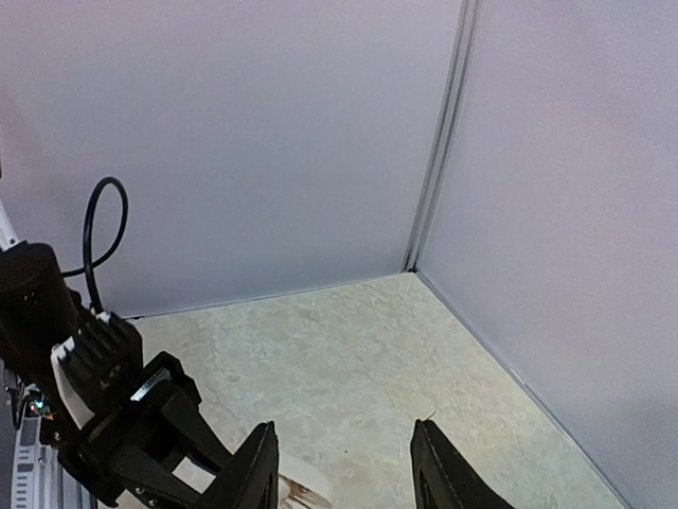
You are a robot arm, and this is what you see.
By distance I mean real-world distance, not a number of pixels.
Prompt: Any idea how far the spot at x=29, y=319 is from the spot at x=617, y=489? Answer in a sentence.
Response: A straight line from the spot at x=29, y=319 to the spot at x=617, y=489 would be 77.6 cm long.

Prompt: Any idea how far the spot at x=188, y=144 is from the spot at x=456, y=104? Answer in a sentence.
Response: A straight line from the spot at x=188, y=144 to the spot at x=456, y=104 would be 53.1 cm long.

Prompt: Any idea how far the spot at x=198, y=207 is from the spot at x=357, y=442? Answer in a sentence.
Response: A straight line from the spot at x=198, y=207 to the spot at x=357, y=442 would be 46.8 cm long.

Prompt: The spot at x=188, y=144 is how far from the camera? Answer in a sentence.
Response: The distance from the camera to the spot at x=188, y=144 comes out to 53.9 cm.

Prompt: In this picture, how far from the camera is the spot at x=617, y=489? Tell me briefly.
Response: The spot at x=617, y=489 sits 38.9 cm from the camera.

